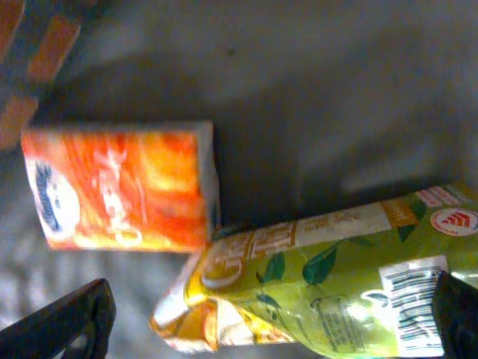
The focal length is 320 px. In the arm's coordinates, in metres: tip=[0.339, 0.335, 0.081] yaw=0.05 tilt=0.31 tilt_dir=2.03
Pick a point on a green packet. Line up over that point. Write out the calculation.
Green packet: pixel (320, 280)
Going straight down, the gripper lands at: (279, 271)
Offset right in the picture ≈ 0.014 m
Offset up in the picture ≈ -0.001 m
Picture right, in the arm's axes = (cos(yaw), sin(yaw)) = (cos(0.05), sin(0.05)) = (0.999, 0.050)
Picture up, in the arm's axes = (-sin(yaw), cos(yaw)) = (-0.050, 0.999)
Move = offset right · picture right + offset up · picture up = 0.014 · (0.999, 0.050) + (-0.001) · (-0.050, 0.999) = (0.014, 0.000) m
Goal = tip + move = (0.339, 0.335) + (0.014, 0.000) = (0.353, 0.335) m
Length of the move = √(0.014² + 0.000²) = 0.014 m
Lined up to begin with (within 0.02 m)? 0.014 < 0.02, so yes
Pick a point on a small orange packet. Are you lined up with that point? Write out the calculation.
Small orange packet: pixel (122, 183)
Going straight down, the gripper lands at: (279, 271)
Offset right in the picture ≈ -0.065 m
Offset up in the picture ≈ 0.026 m
Picture right, in the arm's axes = (cos(yaw), sin(yaw)) = (cos(0.05), sin(0.05)) = (0.999, 0.050)
Picture up, in the arm's axes = (-sin(yaw), cos(yaw)) = (-0.050, 0.999)
Move = offset right · picture right + offset up · picture up = -0.065 · (0.999, 0.050) + 0.026 · (-0.050, 0.999) = (-0.066, 0.023) m
Goal = tip + move = (0.339, 0.335) + (-0.066, 0.023) = (0.273, 0.358) m
Length of the move = √((-0.066)² + 0.023²) = 0.070 m
Lined up (within 0.02 m)? 0.070 ≥ 0.02, so no
